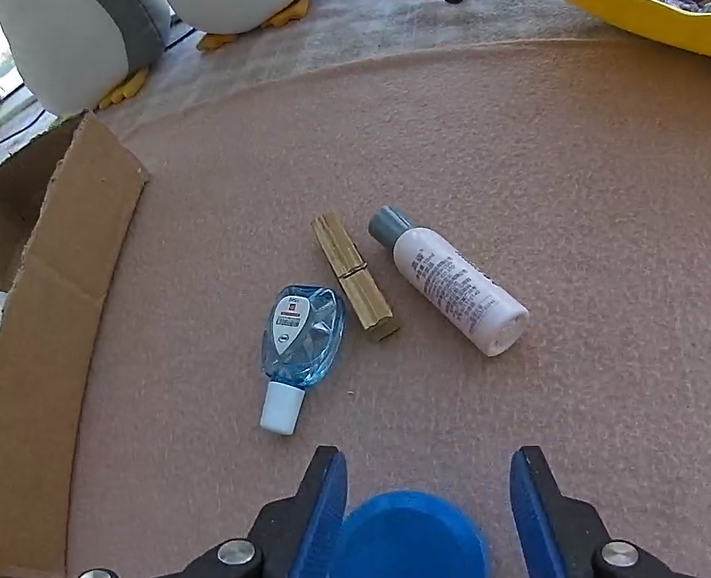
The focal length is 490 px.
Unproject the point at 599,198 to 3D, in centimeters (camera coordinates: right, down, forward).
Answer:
(9.4, -3.7, 17.4)

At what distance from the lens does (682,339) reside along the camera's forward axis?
0.137m

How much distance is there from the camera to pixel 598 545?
6.9 centimetres

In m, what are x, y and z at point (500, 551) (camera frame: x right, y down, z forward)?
(0.042, 0.079, 0.129)

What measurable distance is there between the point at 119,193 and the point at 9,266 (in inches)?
6.17

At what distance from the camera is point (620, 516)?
0.394 ft

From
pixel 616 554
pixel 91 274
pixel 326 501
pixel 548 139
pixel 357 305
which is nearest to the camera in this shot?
pixel 616 554

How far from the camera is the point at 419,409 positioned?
0.162 m

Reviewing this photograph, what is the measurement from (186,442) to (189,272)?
0.282ft

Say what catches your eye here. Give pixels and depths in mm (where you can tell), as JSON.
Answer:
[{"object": "pink felt bench", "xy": [704, 273], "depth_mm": 144}, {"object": "white bottle", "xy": [453, 283], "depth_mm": 158}, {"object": "clear blue bottle", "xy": [302, 337]}, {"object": "blue round lid", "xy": [411, 566], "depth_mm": 124}, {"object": "wooden clothespin", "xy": [355, 277], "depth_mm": 183}]

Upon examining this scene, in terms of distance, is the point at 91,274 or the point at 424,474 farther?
the point at 91,274

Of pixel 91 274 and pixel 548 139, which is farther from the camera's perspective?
pixel 91 274

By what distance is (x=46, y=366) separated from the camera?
20.4cm

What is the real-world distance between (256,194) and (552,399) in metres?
0.174

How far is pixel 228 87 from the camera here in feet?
1.055

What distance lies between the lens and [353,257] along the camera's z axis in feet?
0.618

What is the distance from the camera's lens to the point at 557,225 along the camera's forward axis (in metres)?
0.175

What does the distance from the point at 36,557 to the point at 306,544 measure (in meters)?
0.187
